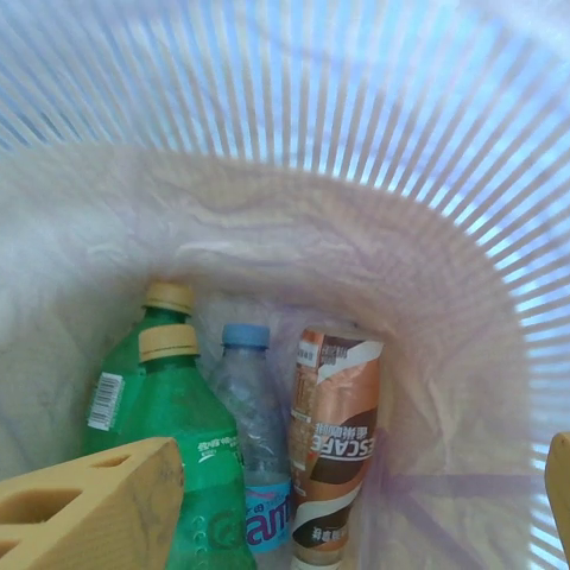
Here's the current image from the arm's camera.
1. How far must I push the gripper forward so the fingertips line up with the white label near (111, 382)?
15.0 cm forward.
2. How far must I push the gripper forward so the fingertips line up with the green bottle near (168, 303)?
18.8 cm forward.
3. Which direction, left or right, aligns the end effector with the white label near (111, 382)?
Confirmed: left.
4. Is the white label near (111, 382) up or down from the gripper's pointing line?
Go down.
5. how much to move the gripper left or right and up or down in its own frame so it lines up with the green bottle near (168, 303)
Shift 12.1 cm left and 6.3 cm down.
